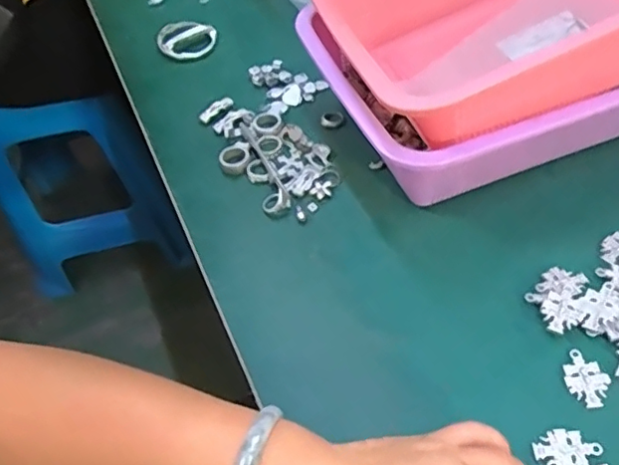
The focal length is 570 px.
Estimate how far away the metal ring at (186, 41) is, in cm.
60.9
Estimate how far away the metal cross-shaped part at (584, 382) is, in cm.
35.5
